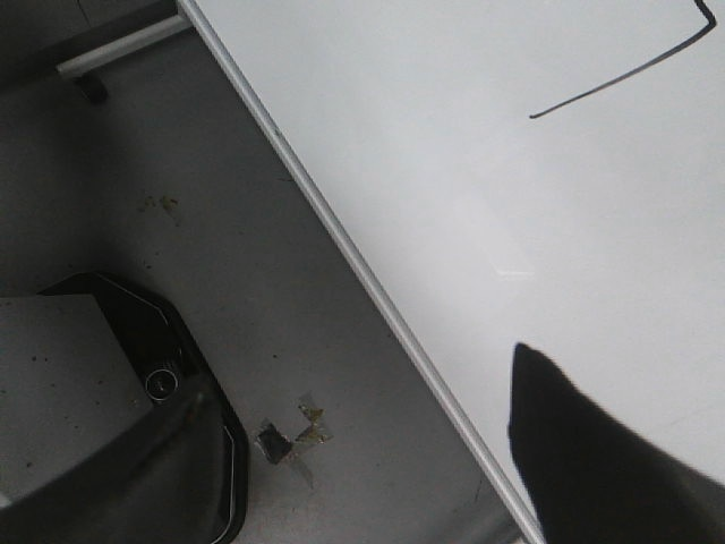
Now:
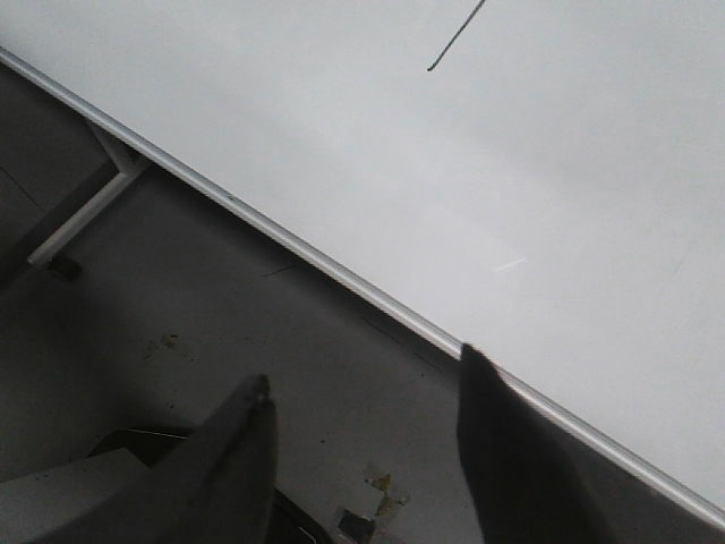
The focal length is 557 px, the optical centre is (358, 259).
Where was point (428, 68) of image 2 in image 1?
[531, 115]
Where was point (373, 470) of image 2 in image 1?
[309, 400]
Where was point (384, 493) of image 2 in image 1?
[311, 424]
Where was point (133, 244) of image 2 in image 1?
[166, 93]
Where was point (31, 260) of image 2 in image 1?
[60, 68]
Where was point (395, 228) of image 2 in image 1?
[426, 245]
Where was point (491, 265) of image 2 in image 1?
[501, 325]
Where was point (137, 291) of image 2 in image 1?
[154, 143]
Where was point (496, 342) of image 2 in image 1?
[472, 391]
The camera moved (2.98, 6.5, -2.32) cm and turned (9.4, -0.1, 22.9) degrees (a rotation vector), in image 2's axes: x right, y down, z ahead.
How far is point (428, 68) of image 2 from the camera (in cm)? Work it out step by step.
Same point in image 1: (531, 115)
Lens distortion: small
Without the rotation = (531, 115) rotated by (-9.4, 0.1, -22.9) degrees = (476, 154)
Disparity in y = 154 − 68 = 86 px
Pixels from centre = 154 − 259 = -105 px
Depth = (focal length × move down − pixels from centre × move ahead) / disparity = (557 × 6.5 − (-105) × (-2.32)) / 86 = (3620.5 − 243.6) / 86 = 3376.9 / 86 = 39.3 cm
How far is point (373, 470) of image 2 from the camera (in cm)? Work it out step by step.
Same point in image 1: (309, 400)
Lens distortion: small
Without the rotation = (309, 400) rotated by (-9.4, 0.1, -22.9) degrees = (388, 508)
Disparity in y = 508 − 470 = 38 px
Pixels from centre = 508 − 259 = 249 px
Depth = (focal length × move down − pixels from centre × move ahead) / disparity = (557 × 6.5 − 249 × (-2.32)) / 38 = (3620.5 − (-577.68)) / 38 = 4198.18 / 38 = 110.5 cm
